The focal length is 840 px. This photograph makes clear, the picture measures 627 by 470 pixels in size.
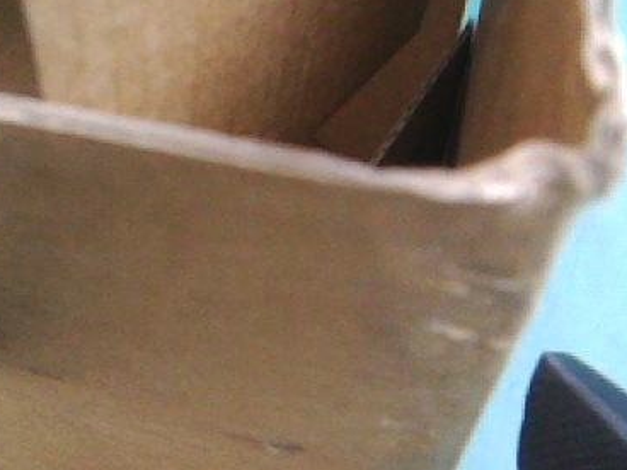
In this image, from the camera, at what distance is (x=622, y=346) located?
0.234m

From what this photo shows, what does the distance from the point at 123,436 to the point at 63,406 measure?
0.45 inches

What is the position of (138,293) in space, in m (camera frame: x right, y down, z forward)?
(-0.019, 0.006, 0.092)

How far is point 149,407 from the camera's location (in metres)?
0.122

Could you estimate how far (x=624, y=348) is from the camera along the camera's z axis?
0.234 metres

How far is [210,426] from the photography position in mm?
122

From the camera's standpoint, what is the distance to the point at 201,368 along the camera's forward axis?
106 mm

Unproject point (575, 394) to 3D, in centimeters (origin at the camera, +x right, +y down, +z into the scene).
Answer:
(3.2, 2.0, 10.9)

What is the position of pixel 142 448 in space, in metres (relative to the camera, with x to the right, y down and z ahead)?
(-0.028, 0.035, 0.140)

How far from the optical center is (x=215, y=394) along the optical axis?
0.111 metres

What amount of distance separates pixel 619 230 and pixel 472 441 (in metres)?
0.075

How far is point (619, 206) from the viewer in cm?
25.1

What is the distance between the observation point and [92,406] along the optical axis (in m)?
0.128

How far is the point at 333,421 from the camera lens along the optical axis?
11.1 centimetres
